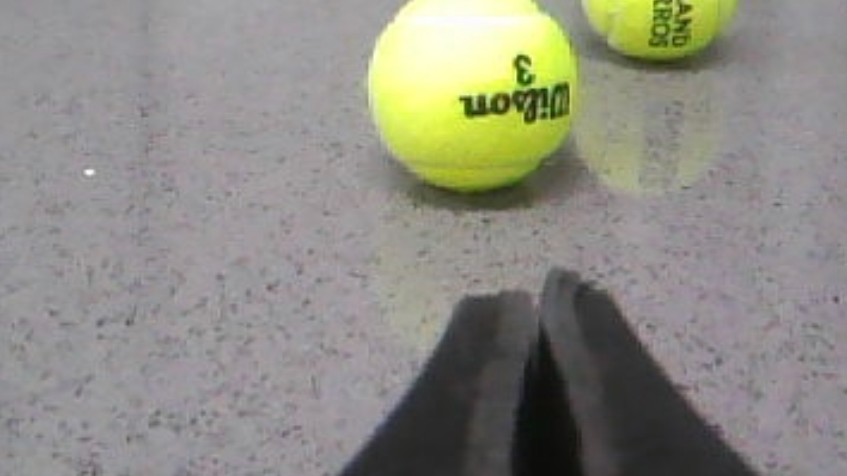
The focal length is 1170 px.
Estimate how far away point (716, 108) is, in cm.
46.7
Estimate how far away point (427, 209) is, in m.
0.372
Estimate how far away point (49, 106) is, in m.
0.446
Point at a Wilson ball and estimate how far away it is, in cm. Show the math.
Position in the image: (474, 68)
Opposite edges: (397, 160), (544, 13)
Size in pixels = sqrt((544 - 397)^2 + (160 - 13)^2) = 208 px
Actual size ≈ 6.5 cm
Distance from the camera = focal length * actual size / size in pixels = 1170 * 6.5 / 208 = 36.6 cm
